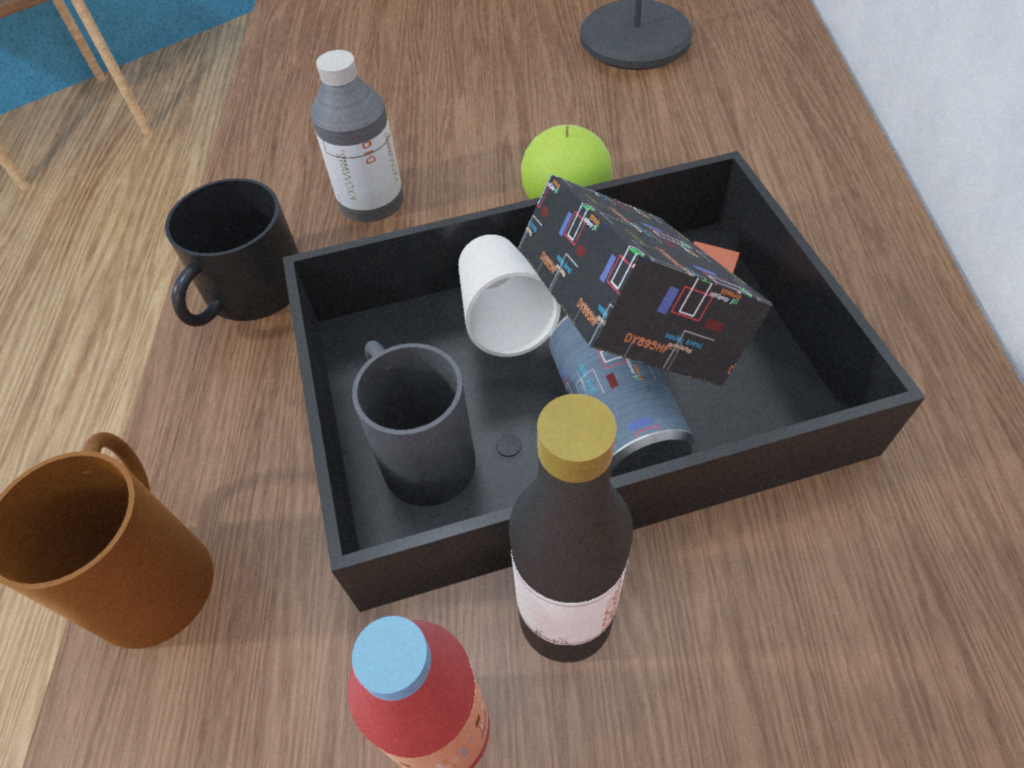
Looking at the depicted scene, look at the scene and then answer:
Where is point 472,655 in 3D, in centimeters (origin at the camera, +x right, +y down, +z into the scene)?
(-2.5, 17.0, 45.0)

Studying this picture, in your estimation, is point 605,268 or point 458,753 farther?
point 605,268

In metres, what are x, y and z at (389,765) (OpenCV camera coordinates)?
(-0.071, 0.221, 0.417)

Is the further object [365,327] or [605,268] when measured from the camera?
[365,327]

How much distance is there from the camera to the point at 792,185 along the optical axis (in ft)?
2.243

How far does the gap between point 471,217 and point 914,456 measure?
37.3cm

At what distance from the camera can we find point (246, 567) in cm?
49.0

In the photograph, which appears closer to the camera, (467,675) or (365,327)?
(467,675)

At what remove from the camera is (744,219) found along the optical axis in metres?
0.605

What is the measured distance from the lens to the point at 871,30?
0.746 m

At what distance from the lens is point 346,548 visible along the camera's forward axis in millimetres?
435

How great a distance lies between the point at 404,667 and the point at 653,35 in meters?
0.753

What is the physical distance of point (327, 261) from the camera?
21.99 inches

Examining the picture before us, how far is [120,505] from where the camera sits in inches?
18.30

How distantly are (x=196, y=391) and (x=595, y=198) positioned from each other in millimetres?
347

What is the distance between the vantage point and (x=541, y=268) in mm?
501

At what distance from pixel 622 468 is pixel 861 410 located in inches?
6.04

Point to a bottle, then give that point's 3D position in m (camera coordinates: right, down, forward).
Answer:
[355, 141], at (-0.132, -0.204, 0.607)
